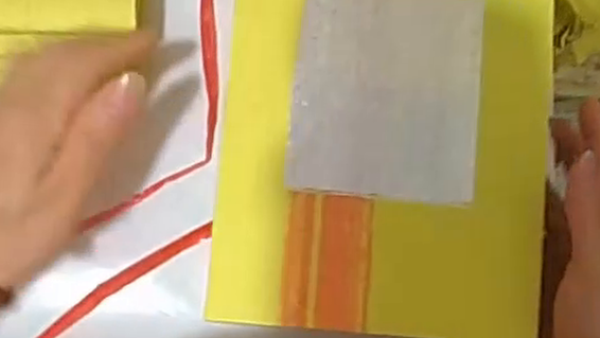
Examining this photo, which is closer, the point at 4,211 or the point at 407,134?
the point at 4,211

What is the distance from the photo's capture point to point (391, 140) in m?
0.379

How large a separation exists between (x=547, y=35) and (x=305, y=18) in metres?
0.119

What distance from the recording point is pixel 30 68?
1.094ft

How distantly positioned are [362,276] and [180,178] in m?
0.158

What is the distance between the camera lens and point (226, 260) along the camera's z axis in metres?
0.358

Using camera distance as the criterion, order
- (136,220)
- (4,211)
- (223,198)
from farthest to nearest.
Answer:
(136,220)
(223,198)
(4,211)

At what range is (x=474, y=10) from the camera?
1.280ft

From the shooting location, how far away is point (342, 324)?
0.355 m

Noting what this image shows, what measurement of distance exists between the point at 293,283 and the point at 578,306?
133mm

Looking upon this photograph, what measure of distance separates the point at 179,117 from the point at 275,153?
0.129m

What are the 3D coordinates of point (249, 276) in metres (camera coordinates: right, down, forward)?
(-0.023, 0.050, 0.356)

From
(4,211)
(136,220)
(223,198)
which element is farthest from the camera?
(136,220)

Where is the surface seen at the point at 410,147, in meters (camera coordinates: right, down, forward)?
(0.054, -0.010, 0.380)

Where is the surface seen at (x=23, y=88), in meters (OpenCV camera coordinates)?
(-0.115, -0.033, 0.327)

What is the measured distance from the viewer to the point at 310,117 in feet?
1.222

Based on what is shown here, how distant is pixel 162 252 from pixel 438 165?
0.179 m

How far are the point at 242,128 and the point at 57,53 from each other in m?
0.087

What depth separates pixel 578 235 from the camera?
14.13 inches

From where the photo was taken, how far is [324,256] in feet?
1.181

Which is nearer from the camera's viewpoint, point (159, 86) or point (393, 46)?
point (393, 46)

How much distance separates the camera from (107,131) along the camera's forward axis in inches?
12.53

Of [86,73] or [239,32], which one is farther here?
[239,32]
